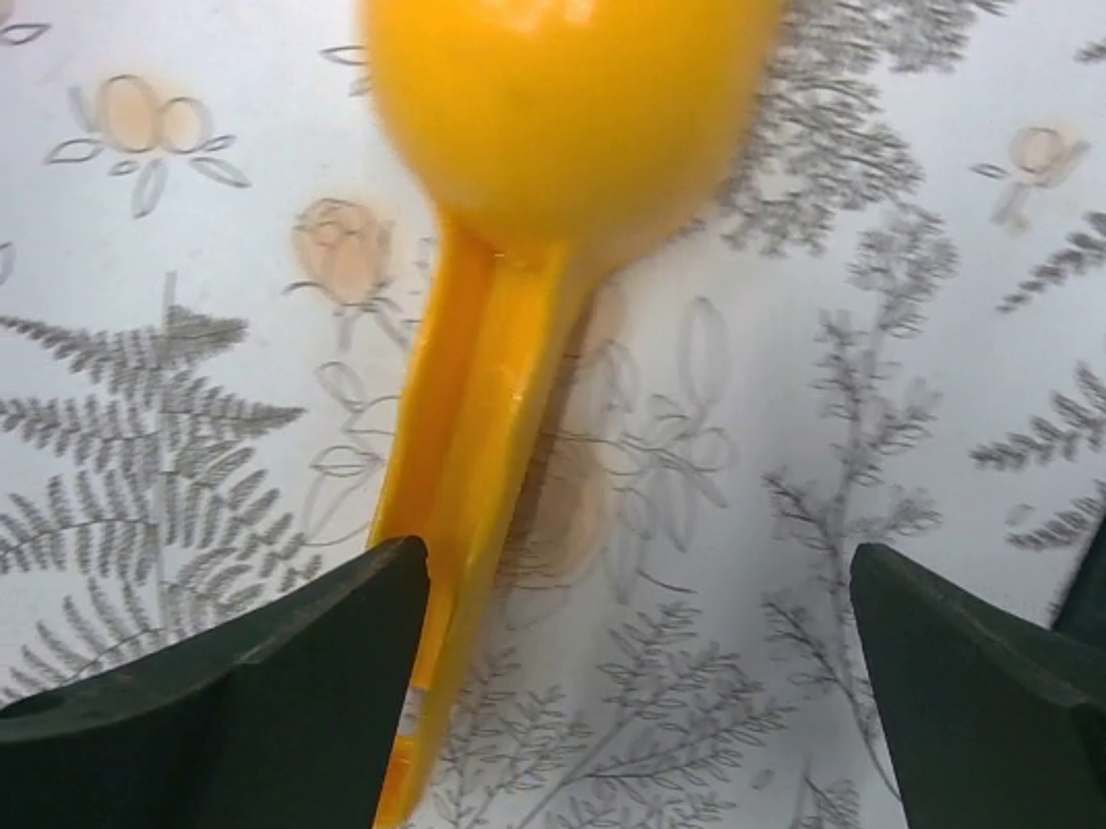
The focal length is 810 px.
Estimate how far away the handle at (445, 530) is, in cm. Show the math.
Actual size ≈ 2.3 cm
Edge pixels: (377, 515), (502, 543)
Size in pixels = √((502 − 377)² + (543 − 515)²) = 128 px
Distance = focal length × actual size ÷ size in pixels = 810 × 2.3 ÷ 128 = 14.6 cm
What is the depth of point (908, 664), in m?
0.118
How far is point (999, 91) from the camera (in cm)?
13.8
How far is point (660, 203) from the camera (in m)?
0.125
